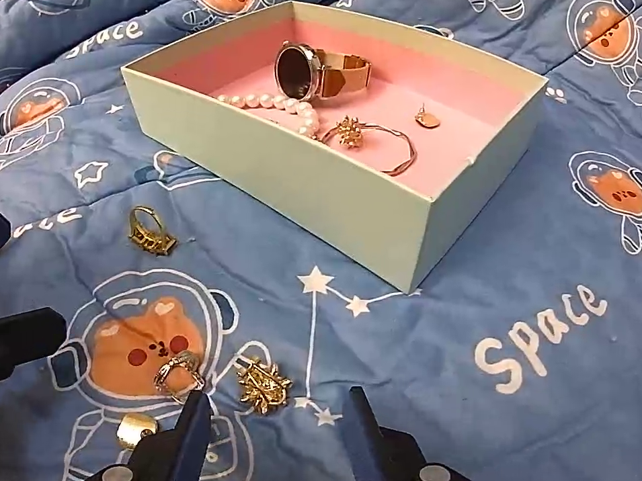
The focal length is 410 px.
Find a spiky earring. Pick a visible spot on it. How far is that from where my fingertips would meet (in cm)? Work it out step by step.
Where the fingertips would meet: at (282, 406), depth ≈ 12.9 cm
Spiky earring: at (263, 385), depth ≈ 13.6 cm
Forward = object depth − fingertip depth = 13.6 − 12.9 = 0.7 cm
Right of the fingertips ≈ -0.6 cm
Down from the fingertips ≈ -0.5 cm
Straight-line distance = √(forward² + right² + down²) = √(0.7² + (-0.6)² + (-0.5)²) = 1.0 cm
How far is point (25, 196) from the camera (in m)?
0.21
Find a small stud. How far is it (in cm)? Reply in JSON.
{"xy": [427, 119], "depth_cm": 22.3}
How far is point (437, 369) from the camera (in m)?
0.13
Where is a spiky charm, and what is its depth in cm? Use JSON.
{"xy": [350, 134], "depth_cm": 21.2}
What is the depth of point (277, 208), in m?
0.18
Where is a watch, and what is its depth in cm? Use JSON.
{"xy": [306, 72], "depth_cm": 22.0}
